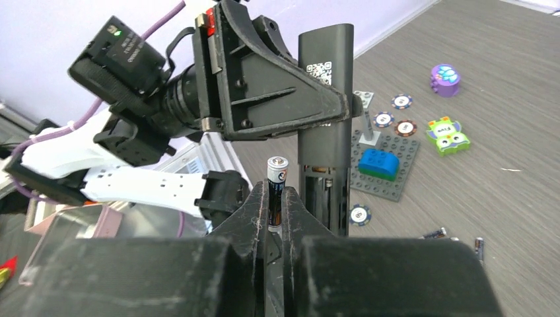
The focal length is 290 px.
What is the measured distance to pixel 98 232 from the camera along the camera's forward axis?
64.4 cm

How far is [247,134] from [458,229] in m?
0.388

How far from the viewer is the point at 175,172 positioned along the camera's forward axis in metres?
0.739

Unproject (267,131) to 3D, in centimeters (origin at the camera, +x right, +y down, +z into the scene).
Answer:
(-1.0, -1.9, 19.6)

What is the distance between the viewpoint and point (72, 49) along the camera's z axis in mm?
515

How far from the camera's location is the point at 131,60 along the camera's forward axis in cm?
23.2

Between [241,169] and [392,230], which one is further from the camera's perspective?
[241,169]

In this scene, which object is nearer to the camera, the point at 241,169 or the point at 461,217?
the point at 461,217

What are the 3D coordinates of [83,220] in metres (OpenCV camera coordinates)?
(-0.509, 0.158, 0.727)

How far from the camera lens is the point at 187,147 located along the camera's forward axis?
778 millimetres

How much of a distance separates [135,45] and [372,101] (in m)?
0.505

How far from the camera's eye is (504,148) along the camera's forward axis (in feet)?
1.525

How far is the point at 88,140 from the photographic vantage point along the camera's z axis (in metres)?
0.330

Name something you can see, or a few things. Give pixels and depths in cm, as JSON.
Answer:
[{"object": "table", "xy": [516, 198], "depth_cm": 42.1}, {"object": "blue brick", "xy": [378, 162], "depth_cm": 48.2}, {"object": "grey plate", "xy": [396, 181], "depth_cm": 49.4}]

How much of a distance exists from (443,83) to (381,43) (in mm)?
238

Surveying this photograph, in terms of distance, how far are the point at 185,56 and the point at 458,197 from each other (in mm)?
585

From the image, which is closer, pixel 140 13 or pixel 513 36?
pixel 140 13

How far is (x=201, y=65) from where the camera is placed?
0.208 meters
